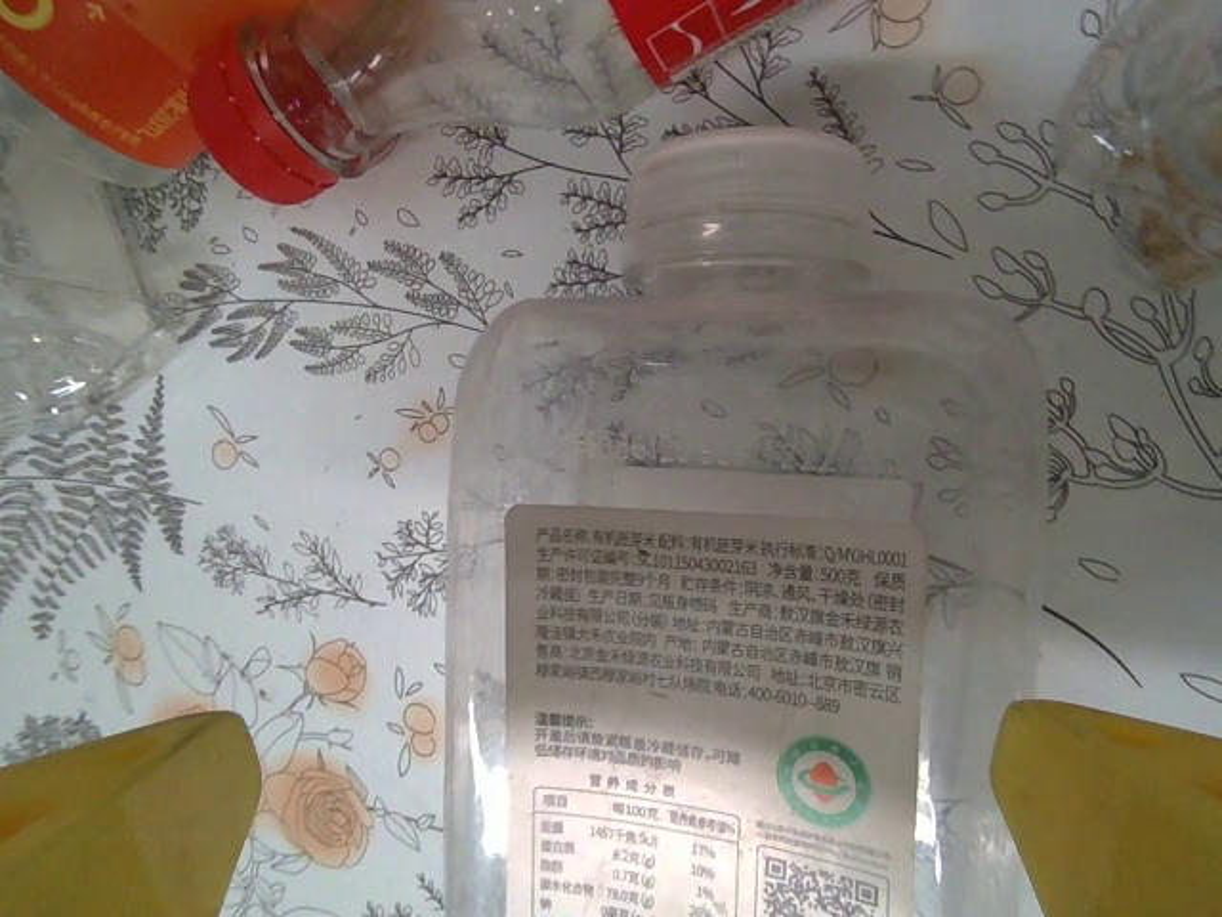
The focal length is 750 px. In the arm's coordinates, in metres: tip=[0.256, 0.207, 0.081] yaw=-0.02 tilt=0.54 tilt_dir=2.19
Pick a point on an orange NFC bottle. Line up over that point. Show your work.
Orange NFC bottle: at (96, 67)
Going straight down, the gripper lands at: (731, 623)
Error right in the image ≈ -0.108 m
Error up in the image ≈ 0.112 m
Image right, in the arm's axes = (cos(yaw), sin(yaw)) = (cos(-0.02), sin(-0.02)) = (1.000, -0.020)
Image up, in the arm's axes = (-sin(yaw), cos(yaw)) = (0.020, 1.000)
Move = error right × image right + error up × image up = -0.108 × (1.000, -0.020) + 0.112 × (0.020, 1.000) = (-0.106, 0.114) m
Goal = tip + move = (0.256, 0.207) + (-0.106, 0.114) = (0.150, 0.321) m
Distance to move = √((-0.106)² + 0.114²) = 0.156 m
Lined up before the move (within 0.02 m)? 0.156 ≥ 0.02, so no
